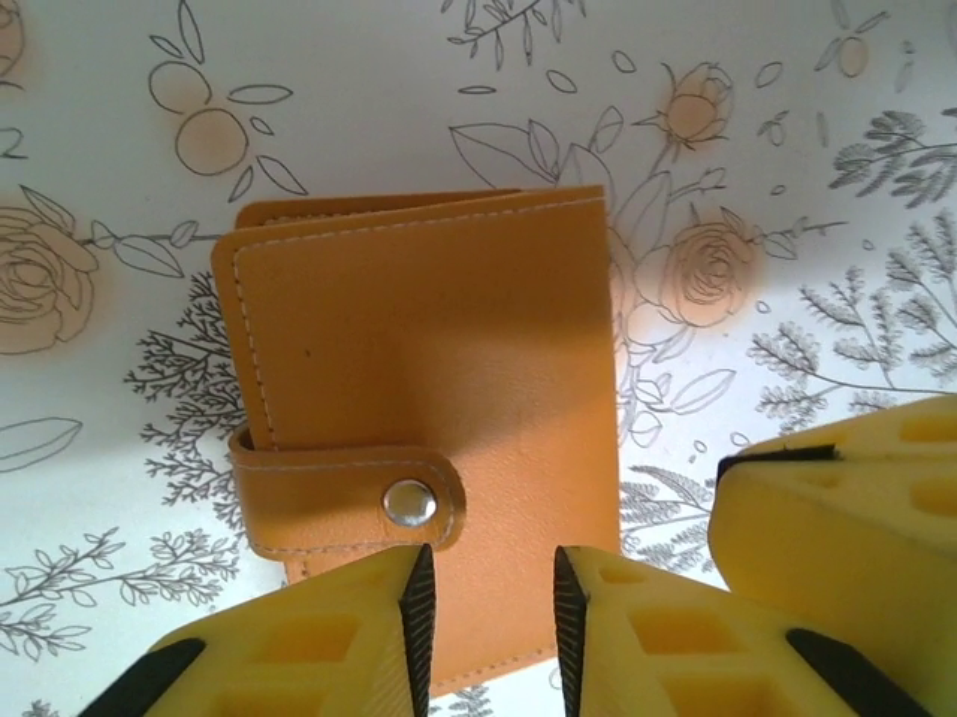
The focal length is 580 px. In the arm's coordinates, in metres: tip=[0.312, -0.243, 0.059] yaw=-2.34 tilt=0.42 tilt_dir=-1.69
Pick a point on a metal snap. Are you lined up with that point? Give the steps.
Metal snap: pixel (410, 504)
Going straight down, the gripper lands at: (464, 525)
Offset right in the image ≈ -0.011 m
Offset up in the image ≈ 0.005 m
Image right, in the arm's axes = (cos(yaw), sin(yaw)) = (cos(-2.34), sin(-2.34)) = (-0.696, -0.718)
Image up, in the arm's axes = (-sin(yaw), cos(yaw)) = (0.718, -0.696)
Move = offset right · image right + offset up · image up = -0.011 · (-0.696, -0.718) + 0.005 · (0.718, -0.696) = (0.011, 0.004) m
Goal = tip + move = (0.312, -0.243) + (0.011, 0.004) = (0.323, -0.239) m
Length of the move = √(0.011² + 0.004²) = 0.012 m
Lined up (within 0.02 m)? 0.012 < 0.02, so yes
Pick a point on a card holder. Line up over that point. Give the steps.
Card holder: pixel (420, 336)
Going straight down, the gripper lands at: (464, 525)
Offset right in the image ≈ -0.006 m
Offset up in the image ≈ 0.035 m
Image right, in the arm's axes = (cos(yaw), sin(yaw)) = (cos(-2.34), sin(-2.34)) = (-0.696, -0.718)
Image up, in the arm's axes = (-sin(yaw), cos(yaw)) = (0.718, -0.696)
Move = offset right · image right + offset up · image up = -0.006 · (-0.696, -0.718) + 0.035 · (0.718, -0.696) = (0.029, -0.020) m
Goal = tip + move = (0.312, -0.243) + (0.029, -0.020) = (0.341, -0.263) m
Length of the move = √(0.029² + (-0.020)²) = 0.035 m
Lined up to begin with (within 0.02 m)? 0.035 ≥ 0.02, so no
